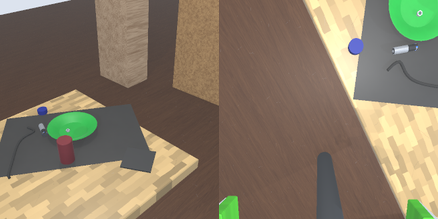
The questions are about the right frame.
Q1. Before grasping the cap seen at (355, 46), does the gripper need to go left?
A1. No

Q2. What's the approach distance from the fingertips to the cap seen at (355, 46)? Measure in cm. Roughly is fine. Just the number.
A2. 29

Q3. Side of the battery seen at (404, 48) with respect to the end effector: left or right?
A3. right

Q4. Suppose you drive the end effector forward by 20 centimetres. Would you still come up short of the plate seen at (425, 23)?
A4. Yes

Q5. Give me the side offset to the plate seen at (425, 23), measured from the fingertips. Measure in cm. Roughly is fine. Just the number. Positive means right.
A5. 21

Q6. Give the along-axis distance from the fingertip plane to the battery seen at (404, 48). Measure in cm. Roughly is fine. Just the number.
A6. 30

